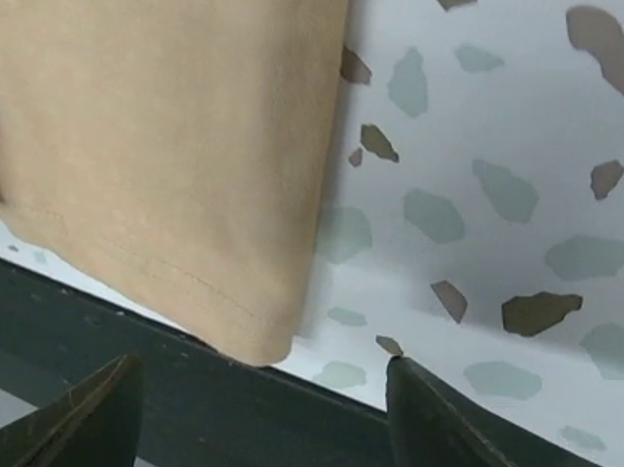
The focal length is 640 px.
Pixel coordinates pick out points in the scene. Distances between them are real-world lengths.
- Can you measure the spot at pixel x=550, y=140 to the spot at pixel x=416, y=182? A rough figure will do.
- Around 1 inch.
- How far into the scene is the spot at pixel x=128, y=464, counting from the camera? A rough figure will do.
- Around 5 inches.
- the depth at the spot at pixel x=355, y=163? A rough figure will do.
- Around 6 inches.
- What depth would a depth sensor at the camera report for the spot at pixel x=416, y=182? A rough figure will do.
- Around 5 inches.
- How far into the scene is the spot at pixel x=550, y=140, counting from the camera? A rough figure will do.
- Around 5 inches.
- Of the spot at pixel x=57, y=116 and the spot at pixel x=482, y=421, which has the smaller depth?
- The spot at pixel x=482, y=421.
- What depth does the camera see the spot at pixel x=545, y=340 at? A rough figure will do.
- Around 6 inches.
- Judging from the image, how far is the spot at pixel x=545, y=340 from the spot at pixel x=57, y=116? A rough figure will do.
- Around 6 inches.
